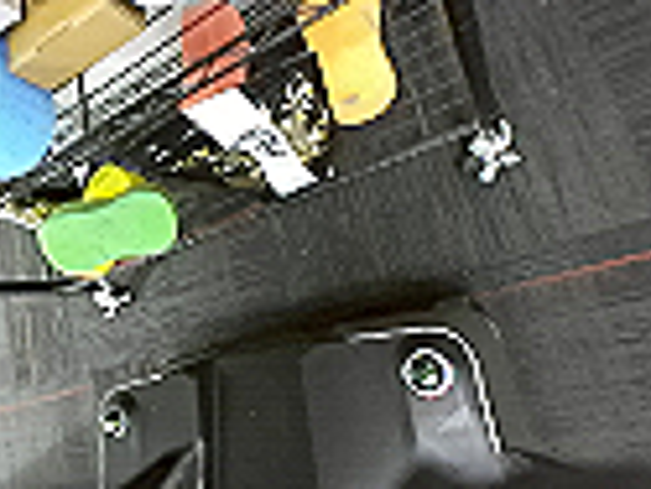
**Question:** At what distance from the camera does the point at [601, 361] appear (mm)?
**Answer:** 727

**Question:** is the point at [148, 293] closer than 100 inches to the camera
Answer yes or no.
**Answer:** yes

